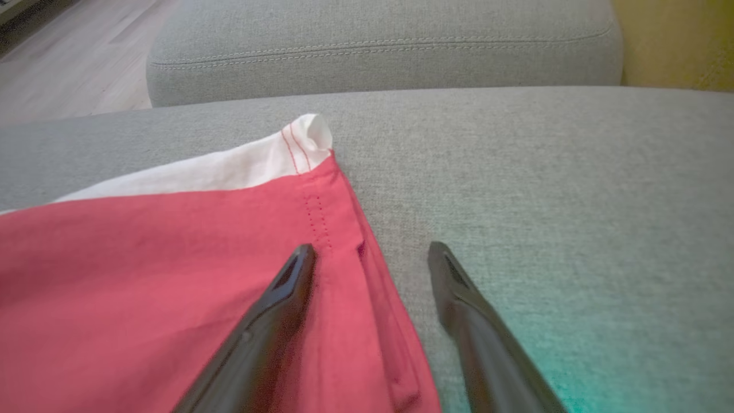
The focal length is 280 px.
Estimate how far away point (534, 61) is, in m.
0.26
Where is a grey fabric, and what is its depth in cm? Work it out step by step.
Position in the image: (241, 49)
Edge pixels: (150, 54), (620, 32)
Apparent span = √((620 − 150)² + (54 − 32)²) = 471 px
Physical span ≈ 49.6 cm
Depth = focal length × physical span ÷ apparent span = 280 × 49.6 ÷ 471 = 29.5 cm
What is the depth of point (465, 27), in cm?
25.3
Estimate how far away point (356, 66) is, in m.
0.28
